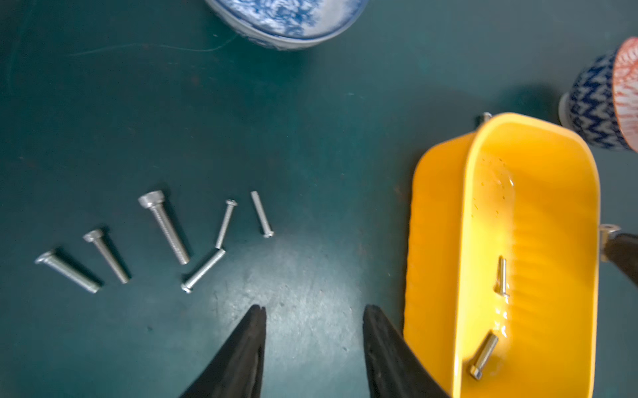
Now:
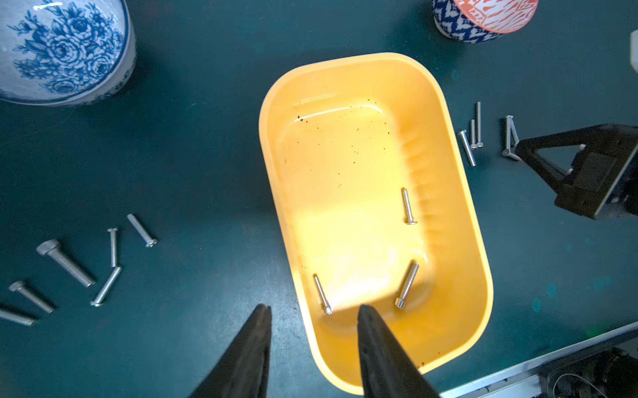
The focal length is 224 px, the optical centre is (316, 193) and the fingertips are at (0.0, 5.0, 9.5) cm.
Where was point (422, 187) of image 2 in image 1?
[523, 263]
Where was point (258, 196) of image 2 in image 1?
[382, 218]
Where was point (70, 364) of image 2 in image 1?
[125, 358]
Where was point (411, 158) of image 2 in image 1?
[518, 231]
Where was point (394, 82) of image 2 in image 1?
[549, 159]
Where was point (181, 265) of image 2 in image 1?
[288, 269]
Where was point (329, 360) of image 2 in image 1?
out of view
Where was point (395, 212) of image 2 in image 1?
[489, 277]
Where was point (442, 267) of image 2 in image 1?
[520, 348]
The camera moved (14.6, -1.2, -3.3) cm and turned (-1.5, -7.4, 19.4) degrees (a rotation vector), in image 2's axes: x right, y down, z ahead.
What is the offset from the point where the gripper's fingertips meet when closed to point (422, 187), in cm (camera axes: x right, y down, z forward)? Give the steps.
Same point in image 1: (523, 263)
Lens distortion: small
Corrected for the turn = (523, 263) rotated by (1.5, 7.4, -19.4) degrees = (596, 178)
Disparity in x = 596 - 422 = 174 px
Pixels from centre = 596 - 316 = 280 px
Depth = (focal length × move right - pixels from centre × move ahead) / disparity = (224 × 14.6 - 280 × (-3.3)) / 174 = (3270.4 - (-924)) / 174 = 4194.4 / 174 = 24.1 cm
Right of the camera ≈ 11.5 cm
Down from the camera ≈ -0.5 cm
Offset = (right, down, depth) - fingertips = (11.5, -0.5, 24.1) - (0.0, 5.0, 9.5) = (11.5, -5.5, 14.6) cm
Would the fingertips close on that exact spot? no
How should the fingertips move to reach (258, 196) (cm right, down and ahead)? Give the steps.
Same point in image 1: (382, 218)
Lens distortion: small
Corrected for the turn = (382, 218) rotated by (1.5, 7.4, -19.4) degrees = (418, 184)
Disparity in x = 418 - 258 = 160 px
Pixels from centre = 418 - 316 = 102 px
Depth = (focal length × move right - pixels from centre × move ahead) / disparity = (224 × 14.6 - 102 × (-3.3)) / 160 = (3270.4 - (-336.6)) / 160 = 3607 / 160 = 22.5 cm
Right of the camera = (x - centre x) × depth / focal length = (258 - 316) × 22.5 / 224 = -5.8 cm
Down from the camera = (y - centre y) × depth / focal length = (196 - 193) × 22.5 / 224 = 0.3 cm
Offset = (right, down, depth) - fingertips = (-5.8, 0.3, 22.5) - (0.0, 5.0, 9.5) = (-5.8, -4.7, 13.0) cm
Would the fingertips close on that exact spot? no
